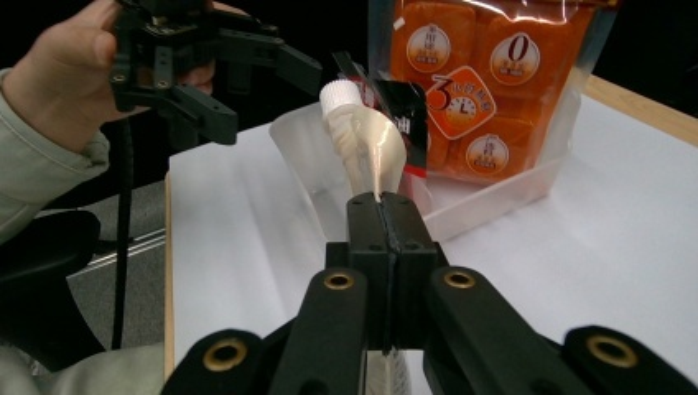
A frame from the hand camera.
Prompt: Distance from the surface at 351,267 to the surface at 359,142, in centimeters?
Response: ~5.8 cm

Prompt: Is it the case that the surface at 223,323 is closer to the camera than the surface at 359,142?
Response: no

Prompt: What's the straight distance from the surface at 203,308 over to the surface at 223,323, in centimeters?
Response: ~2.6 cm

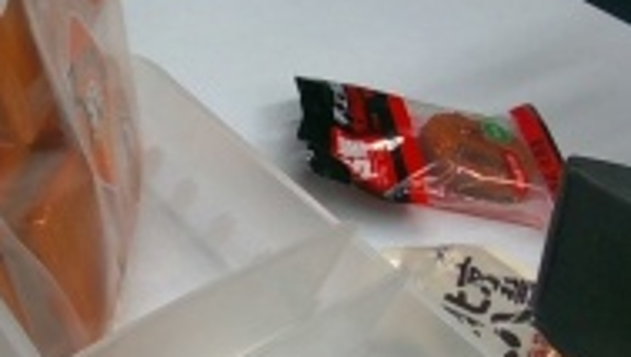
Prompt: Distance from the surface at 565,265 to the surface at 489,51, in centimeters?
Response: ~47.6 cm

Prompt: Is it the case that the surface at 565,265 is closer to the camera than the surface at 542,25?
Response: yes

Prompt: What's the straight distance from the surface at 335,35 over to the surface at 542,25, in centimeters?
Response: ~19.8 cm

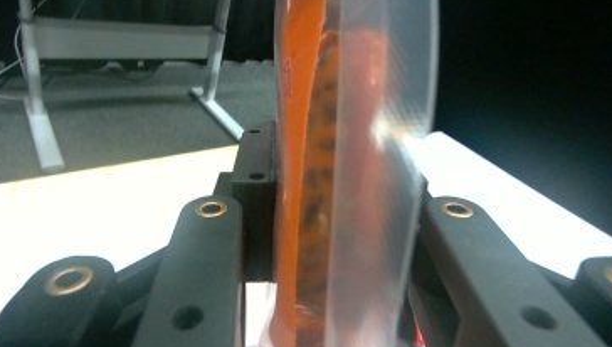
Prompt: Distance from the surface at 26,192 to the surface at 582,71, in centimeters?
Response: ~100.9 cm

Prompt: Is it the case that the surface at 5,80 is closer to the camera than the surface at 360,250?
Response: no

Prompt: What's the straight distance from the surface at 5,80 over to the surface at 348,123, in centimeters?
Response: ~207.6 cm

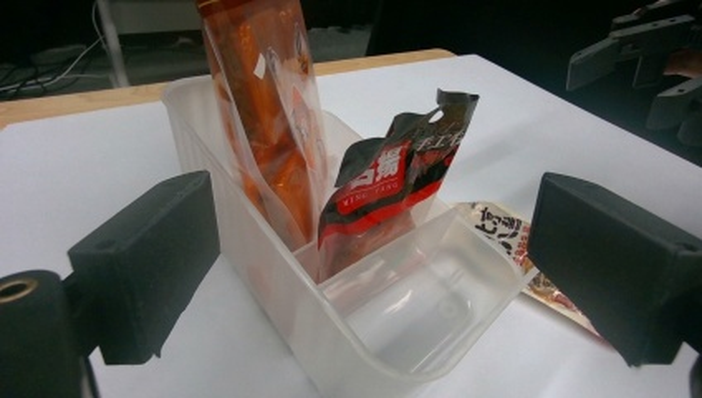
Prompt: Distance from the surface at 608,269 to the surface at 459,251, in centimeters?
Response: ~19.5 cm

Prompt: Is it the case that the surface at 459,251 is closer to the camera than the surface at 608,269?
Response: no

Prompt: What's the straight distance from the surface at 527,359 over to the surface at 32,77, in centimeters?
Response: ~206.6 cm

